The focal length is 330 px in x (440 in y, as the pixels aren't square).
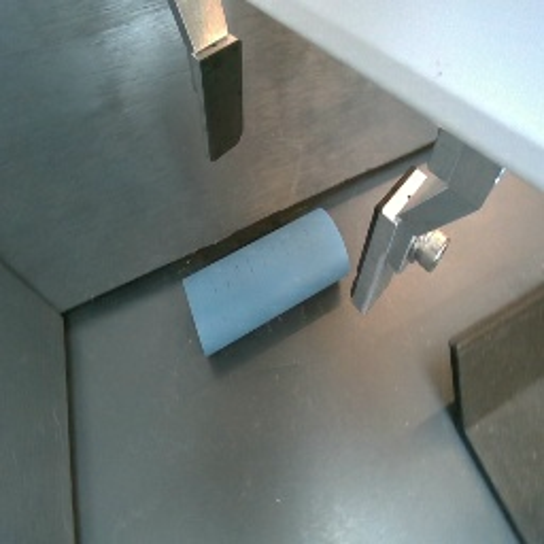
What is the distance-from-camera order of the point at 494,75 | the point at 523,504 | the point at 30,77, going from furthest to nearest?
1. the point at 30,77
2. the point at 523,504
3. the point at 494,75

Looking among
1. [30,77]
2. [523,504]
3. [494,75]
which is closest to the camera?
[494,75]

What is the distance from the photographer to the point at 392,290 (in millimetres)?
227

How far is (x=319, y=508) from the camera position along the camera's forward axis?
0.568 ft

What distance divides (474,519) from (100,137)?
0.27 metres

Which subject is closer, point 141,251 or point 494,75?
point 494,75

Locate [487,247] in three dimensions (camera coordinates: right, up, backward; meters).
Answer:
(0.161, 0.014, -0.238)

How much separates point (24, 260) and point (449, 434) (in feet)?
0.88

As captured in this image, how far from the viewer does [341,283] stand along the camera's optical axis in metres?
0.23

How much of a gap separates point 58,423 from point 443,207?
204 millimetres

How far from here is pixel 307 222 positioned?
219 millimetres

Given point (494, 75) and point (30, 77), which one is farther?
point (30, 77)

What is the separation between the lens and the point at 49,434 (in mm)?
179

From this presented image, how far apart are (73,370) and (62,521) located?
0.07 metres

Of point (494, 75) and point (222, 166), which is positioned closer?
point (494, 75)

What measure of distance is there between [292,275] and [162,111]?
0.12 metres

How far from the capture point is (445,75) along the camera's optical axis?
0.06 metres

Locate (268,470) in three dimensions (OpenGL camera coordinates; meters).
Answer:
(0.002, -0.081, -0.182)

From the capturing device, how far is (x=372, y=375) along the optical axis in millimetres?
202

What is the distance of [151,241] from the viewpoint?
8.90 inches

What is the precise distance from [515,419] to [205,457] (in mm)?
172

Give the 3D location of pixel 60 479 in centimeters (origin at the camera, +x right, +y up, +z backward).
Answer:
(-10.7, -8.0, -17.2)

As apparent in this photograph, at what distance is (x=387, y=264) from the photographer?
11.9cm
